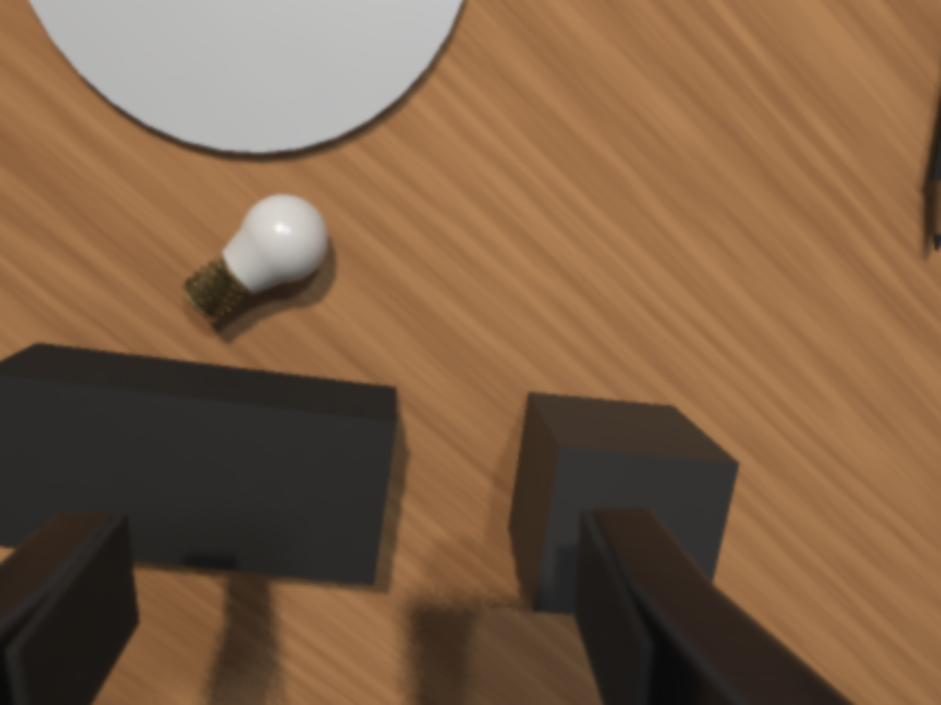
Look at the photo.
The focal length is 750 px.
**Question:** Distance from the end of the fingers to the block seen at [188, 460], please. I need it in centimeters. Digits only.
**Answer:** 6.2

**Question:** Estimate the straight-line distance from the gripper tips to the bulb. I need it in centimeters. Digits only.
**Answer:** 7.4

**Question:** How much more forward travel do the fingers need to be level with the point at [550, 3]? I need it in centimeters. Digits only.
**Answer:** 7.8

